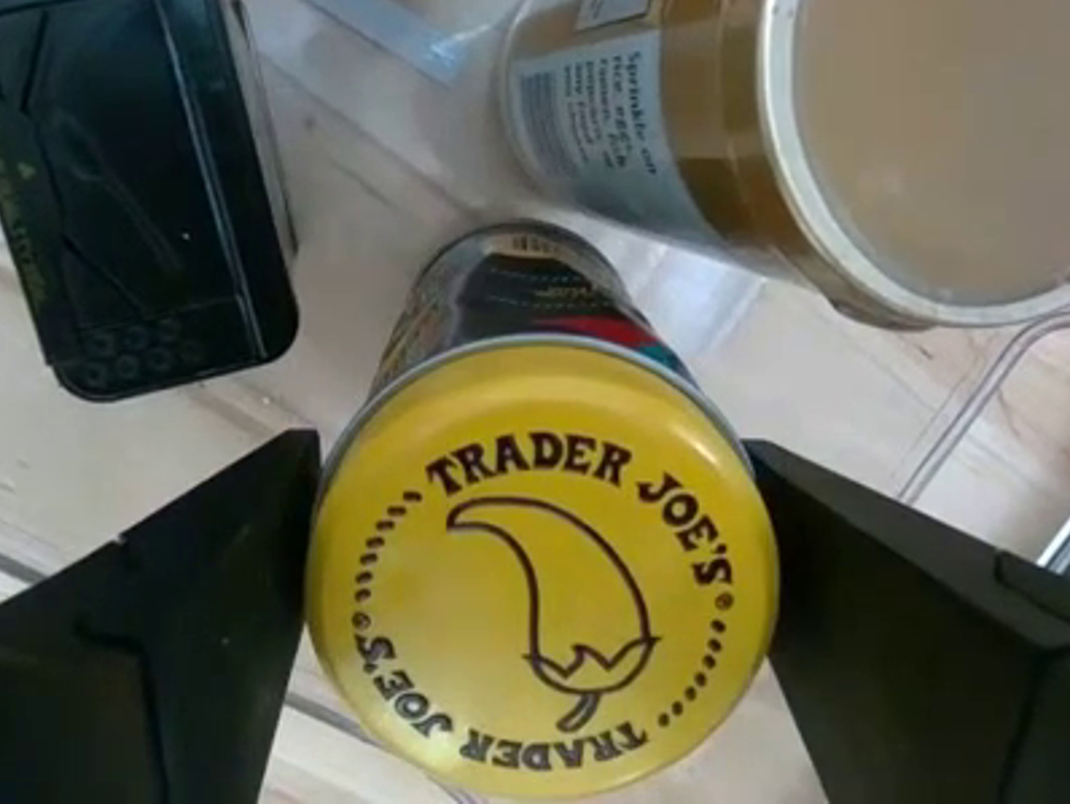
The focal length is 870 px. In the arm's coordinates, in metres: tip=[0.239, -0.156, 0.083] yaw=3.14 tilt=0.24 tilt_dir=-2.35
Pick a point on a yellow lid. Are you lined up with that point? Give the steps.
Yellow lid: at (544, 576)
Going straight down, the gripper lands at: (530, 469)
Error right in the image ≈ -0.005 m
Error up in the image ≈ -0.002 m
Image right, in the arm's axes = (cos(yaw), sin(yaw)) = (cos(3.14), sin(3.14)) = (-1.000, 0.002)
Image up, in the arm's axes = (-sin(yaw), cos(yaw)) = (-0.002, -1.000)
Move = error right * image right + error up * image up = -0.005 * (-1.000, 0.002) + (-0.002) * (-0.002, -1.000) = (0.005, 0.002) m
New position = tip + move = (0.239, -0.156) + (0.005, 0.002) = (0.244, -0.154) m
Distance to move = sqrt(0.005^2 + 0.002^2) = 0.005 m
Lined up (within 0.02 m)? 0.005 < 0.02, so yes
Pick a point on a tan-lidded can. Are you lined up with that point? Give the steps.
Tan-lidded can: at (985, 55)
Going straight down, the gripper lands at: (530, 469)
Error right in the image ≈ 0.040 m
Error up in the image ≈ 0.048 m
Image right, in the arm's axes = (cos(yaw), sin(yaw)) = (cos(3.14), sin(3.14)) = (-1.000, 0.002)
Image up, in the arm's axes = (-sin(yaw), cos(yaw)) = (-0.002, -1.000)
Move = error right * image right + error up * image up = 0.040 * (-1.000, 0.002) + 0.048 * (-0.002, -1.000) = (-0.040, -0.048) m
New position = tip + move = (0.239, -0.156) + (-0.040, -0.048) = (0.199, -0.204) m
Distance to move = sqrt((-0.040)^2 + (-0.048)^2) = 0.062 m
Lined up (within 0.02 m)? 0.062 >= 0.02, so no
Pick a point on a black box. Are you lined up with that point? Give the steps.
Black box: at (111, 143)
Going straight down, the gripper lands at: (530, 469)
Error right in the image ≈ -0.049 m
Error up in the image ≈ 0.040 m
Image right, in the arm's axes = (cos(yaw), sin(yaw)) = (cos(3.14), sin(3.14)) = (-1.000, 0.002)
Image up, in the arm's axes = (-sin(yaw), cos(yaw)) = (-0.002, -1.000)
Move = error right * image right + error up * image up = -0.049 * (-1.000, 0.002) + 0.040 * (-0.002, -1.000) = (0.049, -0.040) m
New position = tip + move = (0.239, -0.156) + (0.049, -0.040) = (0.288, -0.196) m
Distance to move = sqrt(0.049^2 + (-0.040)^2) = 0.063 m
Lined up (within 0.02 m)? 0.063 >= 0.02, so no
